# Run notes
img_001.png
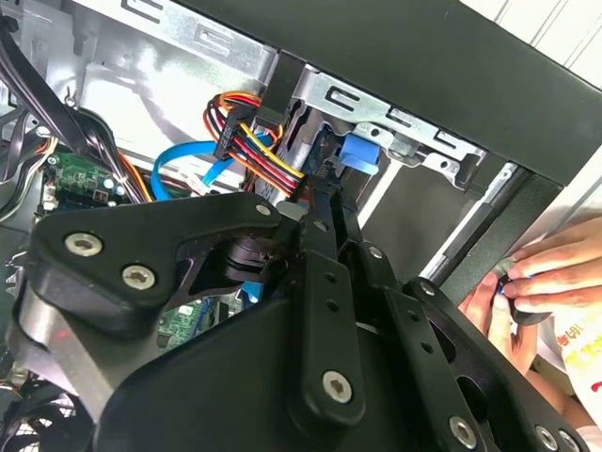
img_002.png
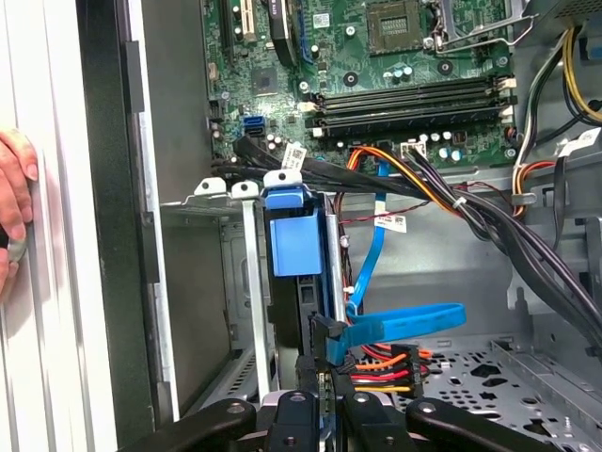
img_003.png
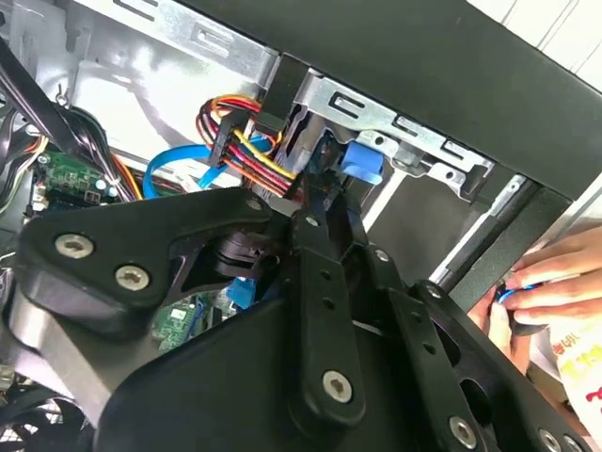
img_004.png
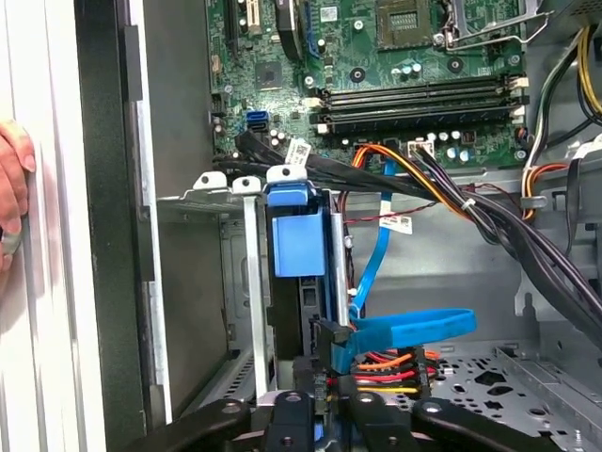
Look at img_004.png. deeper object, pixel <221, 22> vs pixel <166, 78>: pixel <221, 22>
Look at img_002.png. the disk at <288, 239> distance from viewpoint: 0.168 m
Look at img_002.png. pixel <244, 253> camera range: 0.328 m
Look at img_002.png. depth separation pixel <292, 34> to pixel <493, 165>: 0.039 m
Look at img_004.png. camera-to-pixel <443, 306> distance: 0.307 m
